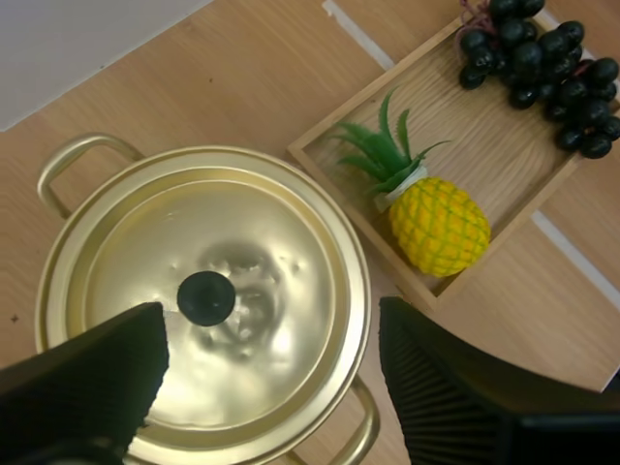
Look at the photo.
[request] What width must the gripper clear to close on the knob?
[reply] Looks like 0.029 metres.
[request] Depth to the knob, please.
[reply] Depth: 0.172 metres.
